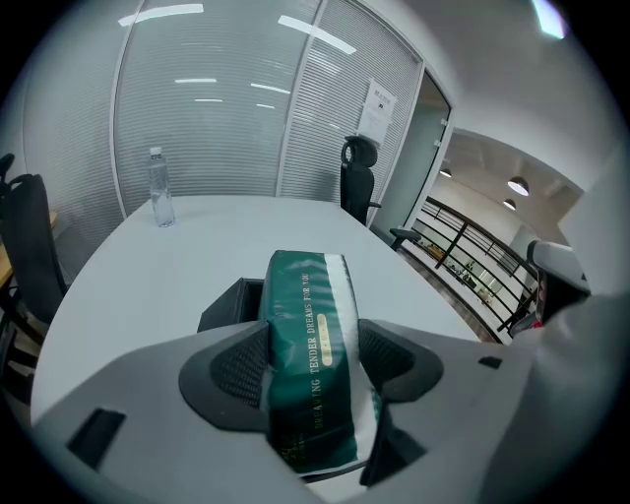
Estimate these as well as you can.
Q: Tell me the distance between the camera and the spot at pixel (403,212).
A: approximately 77.4 inches
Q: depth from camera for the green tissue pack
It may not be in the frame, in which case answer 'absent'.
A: approximately 3.4 inches
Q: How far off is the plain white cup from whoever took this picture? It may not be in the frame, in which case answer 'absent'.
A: absent
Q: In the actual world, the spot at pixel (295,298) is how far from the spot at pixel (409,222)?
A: approximately 99.0 inches
